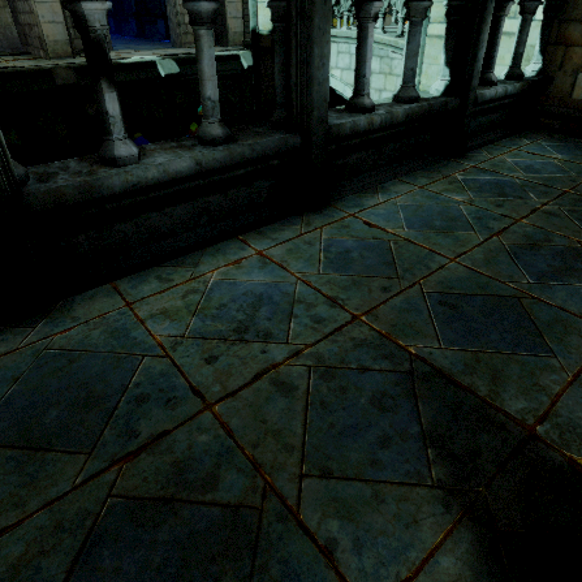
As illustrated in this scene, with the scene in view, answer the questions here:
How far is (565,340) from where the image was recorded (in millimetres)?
3162

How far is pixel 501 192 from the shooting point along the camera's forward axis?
18.0 feet

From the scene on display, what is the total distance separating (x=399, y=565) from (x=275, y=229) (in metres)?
3.35

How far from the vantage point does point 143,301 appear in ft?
11.8

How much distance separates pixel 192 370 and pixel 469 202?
13.4 ft

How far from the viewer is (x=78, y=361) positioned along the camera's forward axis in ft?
10.00

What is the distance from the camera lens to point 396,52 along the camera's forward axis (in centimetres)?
1054

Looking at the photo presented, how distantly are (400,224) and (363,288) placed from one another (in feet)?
4.55

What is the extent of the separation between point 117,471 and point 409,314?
2316 millimetres

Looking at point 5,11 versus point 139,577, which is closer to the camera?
point 139,577

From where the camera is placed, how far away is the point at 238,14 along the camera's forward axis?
15468mm

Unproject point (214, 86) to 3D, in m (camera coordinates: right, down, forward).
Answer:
(-0.74, -1.98, 3.85)

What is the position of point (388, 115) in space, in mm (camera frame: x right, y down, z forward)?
(1275, -2302, 5229)

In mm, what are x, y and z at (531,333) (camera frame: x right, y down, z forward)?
(1841, 316, 3223)

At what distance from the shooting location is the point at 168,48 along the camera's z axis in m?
15.4

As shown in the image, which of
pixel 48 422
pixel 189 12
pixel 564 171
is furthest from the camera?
pixel 564 171

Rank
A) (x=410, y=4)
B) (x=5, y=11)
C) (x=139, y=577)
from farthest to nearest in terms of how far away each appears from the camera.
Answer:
(x=5, y=11)
(x=410, y=4)
(x=139, y=577)

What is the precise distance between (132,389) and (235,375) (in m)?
0.68

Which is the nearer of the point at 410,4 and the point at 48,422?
the point at 48,422

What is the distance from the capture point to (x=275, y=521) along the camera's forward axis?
7.09ft

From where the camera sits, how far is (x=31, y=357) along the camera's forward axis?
3.08 meters

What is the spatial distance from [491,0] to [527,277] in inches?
169

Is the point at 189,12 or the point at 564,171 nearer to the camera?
the point at 189,12
